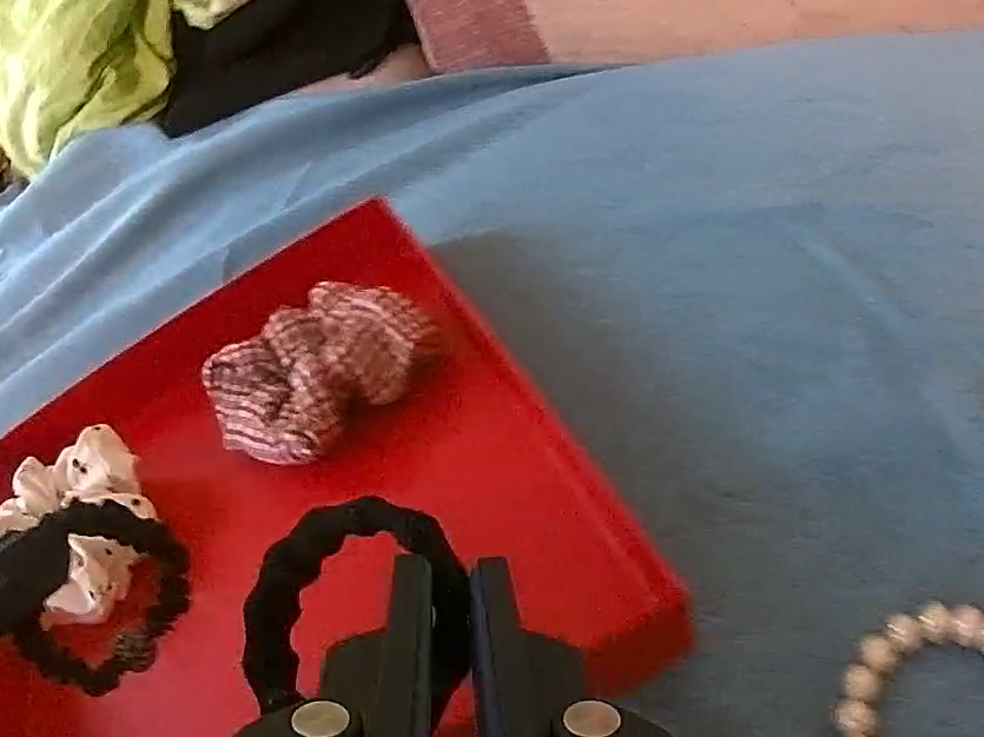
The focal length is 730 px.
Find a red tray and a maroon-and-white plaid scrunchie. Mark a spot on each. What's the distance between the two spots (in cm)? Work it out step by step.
Red tray: pixel (474, 450), depth ≈ 24.4 cm
Maroon-and-white plaid scrunchie: pixel (284, 391), depth ≈ 27.1 cm
Offset across the image ≈ 7.3 cm
Depth offset = 27.1 - 24.4 = 2.7 cm
Distance = √(offset across the image² + depth offset²) = √(7.3² + 2.7²) = 7.8 cm
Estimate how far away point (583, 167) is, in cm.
34.1
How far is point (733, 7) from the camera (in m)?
0.378
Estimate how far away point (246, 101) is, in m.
0.544
